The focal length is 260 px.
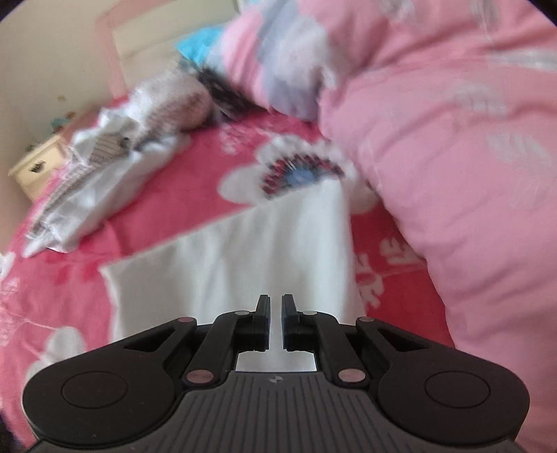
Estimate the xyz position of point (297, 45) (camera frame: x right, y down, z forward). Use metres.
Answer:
(0.027, -0.262, 0.286)

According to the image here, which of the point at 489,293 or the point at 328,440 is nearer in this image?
the point at 328,440

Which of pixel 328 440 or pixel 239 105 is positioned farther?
pixel 239 105

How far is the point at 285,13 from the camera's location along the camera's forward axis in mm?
285

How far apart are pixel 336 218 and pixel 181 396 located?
21.5cm

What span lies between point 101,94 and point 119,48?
334 mm

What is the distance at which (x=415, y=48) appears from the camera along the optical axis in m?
0.208

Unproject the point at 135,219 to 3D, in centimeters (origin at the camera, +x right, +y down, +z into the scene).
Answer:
(-22.5, -2.8, 36.9)

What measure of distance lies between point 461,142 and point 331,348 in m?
0.162

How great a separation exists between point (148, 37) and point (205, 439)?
4.582 feet

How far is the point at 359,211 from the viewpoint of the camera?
29.9 centimetres

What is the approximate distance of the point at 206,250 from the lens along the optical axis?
0.836 feet

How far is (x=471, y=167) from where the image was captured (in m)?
0.132

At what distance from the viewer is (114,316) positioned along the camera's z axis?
0.263 meters

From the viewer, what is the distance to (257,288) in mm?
215

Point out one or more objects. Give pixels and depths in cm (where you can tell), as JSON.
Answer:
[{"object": "paler pink quilt", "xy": [453, 157], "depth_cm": 14.6}, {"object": "pink flowered blanket", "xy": [195, 174], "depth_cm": 41.7}, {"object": "cream bedside drawer", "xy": [35, 167]}]

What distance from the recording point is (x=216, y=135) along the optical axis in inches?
19.73

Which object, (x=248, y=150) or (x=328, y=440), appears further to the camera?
(x=248, y=150)
